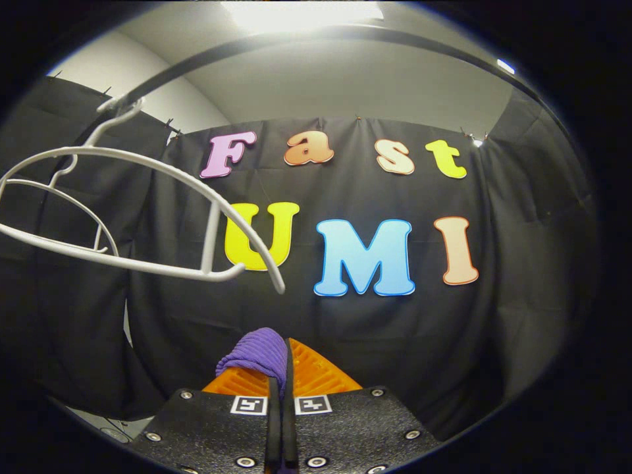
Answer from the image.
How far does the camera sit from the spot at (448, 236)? 67.3 centimetres
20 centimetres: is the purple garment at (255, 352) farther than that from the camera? no
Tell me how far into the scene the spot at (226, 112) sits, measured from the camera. 197.9 centimetres
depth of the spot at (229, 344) 64.1 centimetres
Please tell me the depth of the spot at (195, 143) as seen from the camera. 93.1 centimetres
